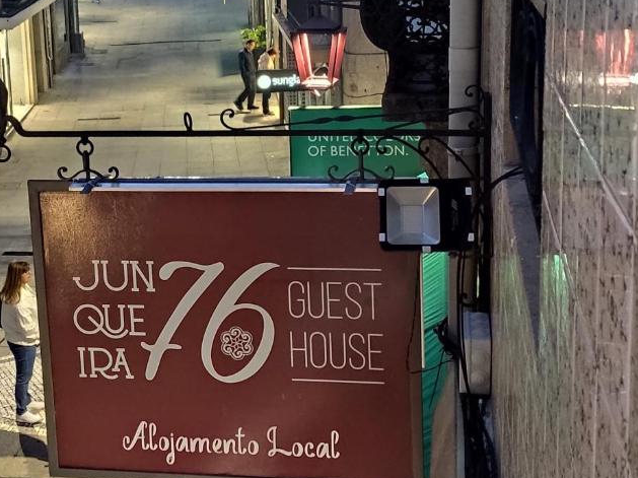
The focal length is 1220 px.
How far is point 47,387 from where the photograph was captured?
16.1 feet

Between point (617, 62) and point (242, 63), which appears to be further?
point (242, 63)

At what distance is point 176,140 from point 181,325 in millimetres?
19980

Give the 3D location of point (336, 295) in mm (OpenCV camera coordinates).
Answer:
(65, 214, 4592)

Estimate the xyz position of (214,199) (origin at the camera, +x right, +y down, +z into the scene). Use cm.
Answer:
(-39, -15, 458)

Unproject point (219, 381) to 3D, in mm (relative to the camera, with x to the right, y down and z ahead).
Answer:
(-391, 559, 4769)

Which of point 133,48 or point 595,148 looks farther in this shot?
point 133,48

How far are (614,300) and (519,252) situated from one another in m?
1.82

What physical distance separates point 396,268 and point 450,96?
1.63 metres

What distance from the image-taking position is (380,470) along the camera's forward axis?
4.73m

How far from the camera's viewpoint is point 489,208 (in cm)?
529

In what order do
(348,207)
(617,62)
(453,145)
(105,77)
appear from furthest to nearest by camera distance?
(105,77), (453,145), (348,207), (617,62)

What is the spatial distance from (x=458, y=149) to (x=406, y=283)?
1.48m

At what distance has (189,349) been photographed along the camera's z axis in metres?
4.76

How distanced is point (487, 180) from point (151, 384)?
5.83 feet

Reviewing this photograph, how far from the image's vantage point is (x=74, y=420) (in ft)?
16.0

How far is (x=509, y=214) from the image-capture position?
155 inches

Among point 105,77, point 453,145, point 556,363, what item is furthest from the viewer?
point 105,77

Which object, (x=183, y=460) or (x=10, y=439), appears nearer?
(x=183, y=460)

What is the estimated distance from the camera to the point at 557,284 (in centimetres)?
237

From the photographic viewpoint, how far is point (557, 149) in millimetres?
2511

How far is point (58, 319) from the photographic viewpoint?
478 centimetres

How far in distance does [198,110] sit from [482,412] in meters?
22.5
